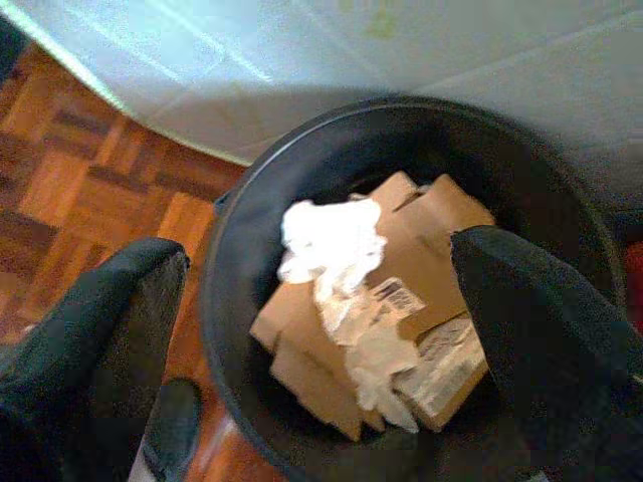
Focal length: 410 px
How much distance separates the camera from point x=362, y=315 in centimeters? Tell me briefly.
Point x=362, y=315 sits about 39.9 cm away.
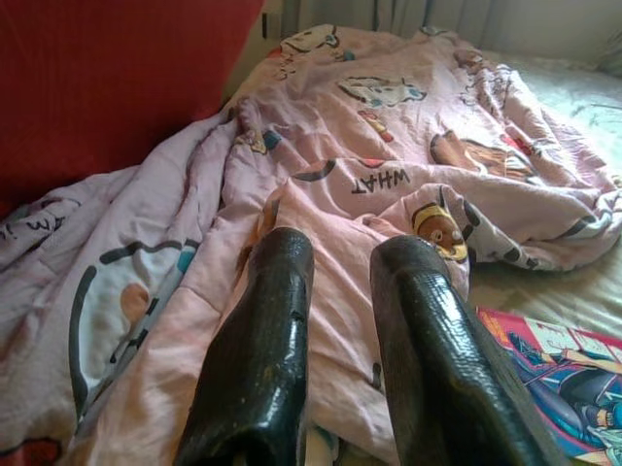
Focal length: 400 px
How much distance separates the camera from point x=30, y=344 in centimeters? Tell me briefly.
Point x=30, y=344 sits about 28.4 cm away.
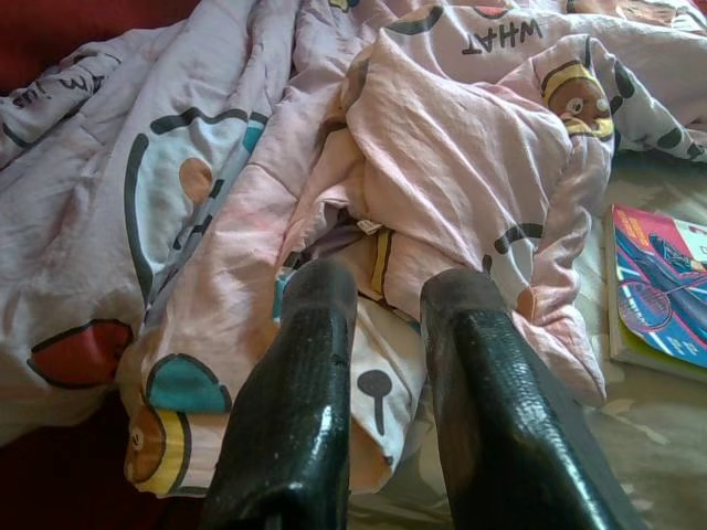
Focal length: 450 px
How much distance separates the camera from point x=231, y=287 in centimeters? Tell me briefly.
Point x=231, y=287 sits about 28.5 cm away.
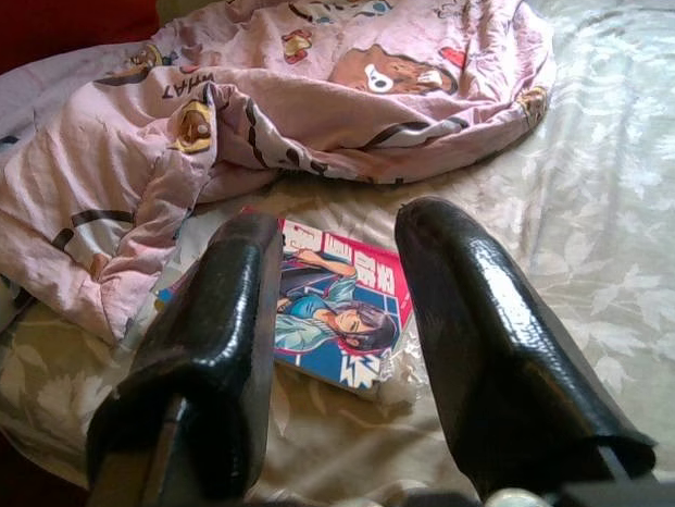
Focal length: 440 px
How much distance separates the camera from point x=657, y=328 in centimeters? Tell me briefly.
Point x=657, y=328 sits about 37.1 cm away.
